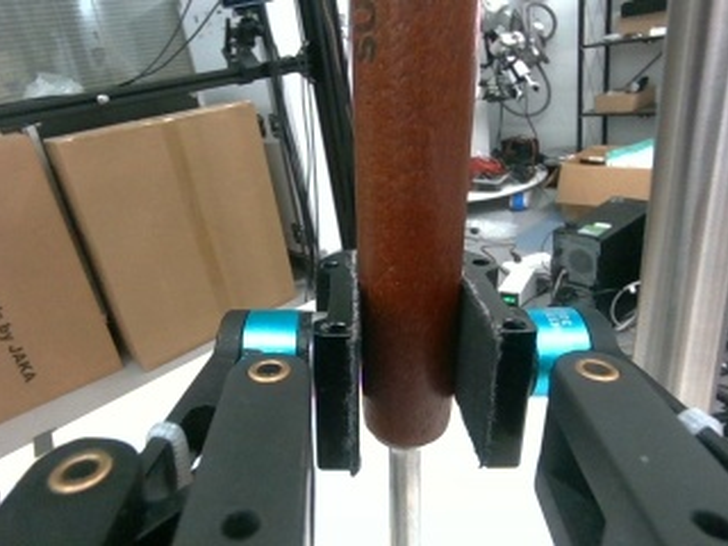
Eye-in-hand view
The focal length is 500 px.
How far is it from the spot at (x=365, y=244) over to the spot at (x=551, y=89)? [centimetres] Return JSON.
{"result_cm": 371}
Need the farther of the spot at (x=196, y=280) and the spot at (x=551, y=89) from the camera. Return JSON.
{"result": "spot at (x=551, y=89)"}
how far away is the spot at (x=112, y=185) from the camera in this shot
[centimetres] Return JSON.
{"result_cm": 173}
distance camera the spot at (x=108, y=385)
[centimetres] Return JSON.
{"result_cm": 189}
